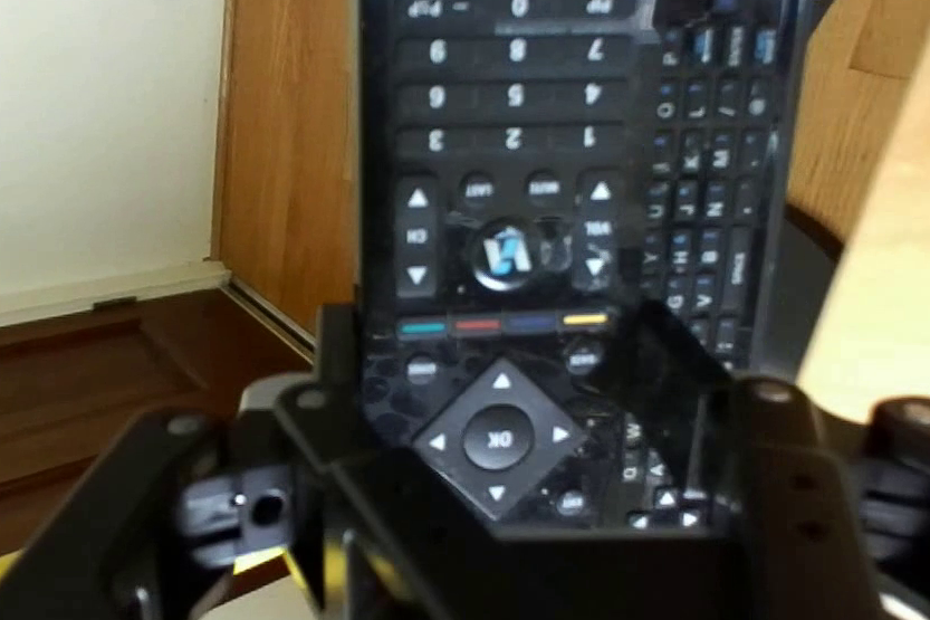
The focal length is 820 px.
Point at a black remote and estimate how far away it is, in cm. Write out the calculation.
Position in the image: (581, 59)
Edges: (362, 184), (785, 184)
Size in the image = 785 − 362 = 423 px
Real size ≈ 8.2 cm
Distance from the camera = focal length × real size ÷ size in the image = 820 × 8.2 ÷ 423 = 15.9 cm
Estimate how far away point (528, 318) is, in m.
0.159
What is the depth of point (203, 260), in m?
2.207
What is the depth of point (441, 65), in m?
0.147
